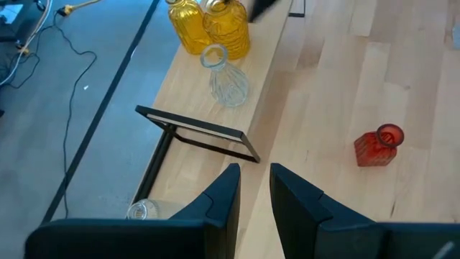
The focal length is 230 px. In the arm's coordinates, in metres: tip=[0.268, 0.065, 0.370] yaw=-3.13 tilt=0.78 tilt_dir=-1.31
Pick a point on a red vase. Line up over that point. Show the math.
Red vase: at (376, 144)
Spot straight below the gripper: (285, 216)
Gap right in the image: about 0.160 m
Gap up in the image: about 0.103 m
Image right, in the arm's axes = (cos(yaw), sin(yaw)) = (cos(-3.13), sin(-3.13)) = (-1.000, -0.012)
Image up, in the arm's axes = (-sin(yaw), cos(yaw)) = (0.012, -1.000)
Move = gap right * image right + gap up * image up = 0.160 * (-1.000, -0.012) + 0.103 * (0.012, -1.000) = (-0.159, -0.105) m
New position = tip + move = (0.268, 0.065) + (-0.159, -0.105) = (0.109, -0.040) m
Length of the move = sqrt((-0.159)^2 + (-0.105)^2) = 0.191 m
Lined up before the move (within 0.02 m)? 0.191 >= 0.02, so no
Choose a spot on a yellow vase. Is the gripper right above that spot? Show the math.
Yellow vase: at (185, 13)
Spot straight below the gripper: (285, 216)
Gap right in the image: about -0.122 m
Gap up in the image: about 0.300 m
Image right, in the arm's axes = (cos(yaw), sin(yaw)) = (cos(-3.13), sin(-3.13)) = (-1.000, -0.012)
Image up, in the arm's axes = (-sin(yaw), cos(yaw)) = (0.012, -1.000)
Move = gap right * image right + gap up * image up = -0.122 * (-1.000, -0.012) + 0.300 * (0.012, -1.000) = (0.126, -0.299) m
New position = tip + move = (0.268, 0.065) + (0.126, -0.299) = (0.394, -0.234) m
Length of the move = sqrt(0.126^2 + (-0.299)^2) = 0.324 m
Lined up (within 0.02 m)? 0.324 >= 0.02, so no
